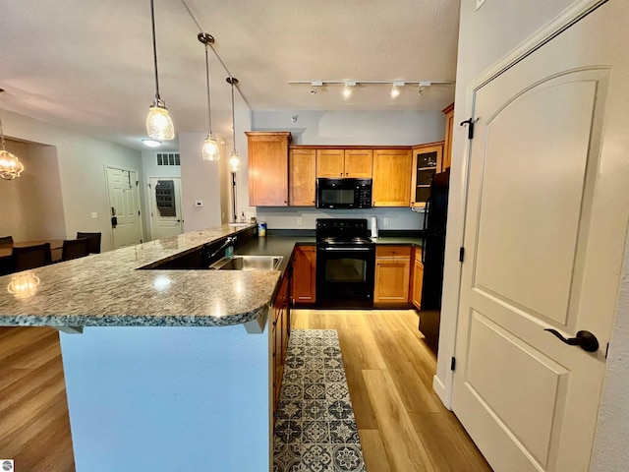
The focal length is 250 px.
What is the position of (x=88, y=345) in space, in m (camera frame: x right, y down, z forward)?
(-0.85, 0.41, 0.92)

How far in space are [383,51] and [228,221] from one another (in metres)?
4.60

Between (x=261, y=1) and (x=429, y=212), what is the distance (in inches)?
84.8

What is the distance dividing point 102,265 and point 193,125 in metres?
4.00

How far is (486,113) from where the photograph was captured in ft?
4.57

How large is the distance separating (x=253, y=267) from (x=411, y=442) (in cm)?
172

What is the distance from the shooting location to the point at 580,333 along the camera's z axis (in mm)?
869

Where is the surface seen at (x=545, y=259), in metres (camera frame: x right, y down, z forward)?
(0.96, 0.10, 1.02)

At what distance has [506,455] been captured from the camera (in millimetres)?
1222

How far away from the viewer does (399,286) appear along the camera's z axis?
329 cm

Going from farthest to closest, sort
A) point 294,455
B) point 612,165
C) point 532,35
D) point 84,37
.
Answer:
point 84,37
point 294,455
point 532,35
point 612,165

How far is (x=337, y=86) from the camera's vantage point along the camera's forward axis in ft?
9.46

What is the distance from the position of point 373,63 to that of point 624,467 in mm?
2903

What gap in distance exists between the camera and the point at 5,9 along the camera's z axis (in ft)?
5.65

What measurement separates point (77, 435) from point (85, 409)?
0.12 meters

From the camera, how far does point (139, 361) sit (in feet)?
3.03

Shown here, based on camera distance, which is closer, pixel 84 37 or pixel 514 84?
pixel 514 84

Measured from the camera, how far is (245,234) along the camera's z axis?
3037 mm

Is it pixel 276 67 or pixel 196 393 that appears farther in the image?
pixel 276 67

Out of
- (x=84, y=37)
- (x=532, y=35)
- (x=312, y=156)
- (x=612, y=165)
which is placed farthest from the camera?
(x=312, y=156)

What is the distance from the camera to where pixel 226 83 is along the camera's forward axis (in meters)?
2.80

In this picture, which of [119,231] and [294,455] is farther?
[119,231]

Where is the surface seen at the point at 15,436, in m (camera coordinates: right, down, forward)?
(-1.82, 1.22, 1.50)
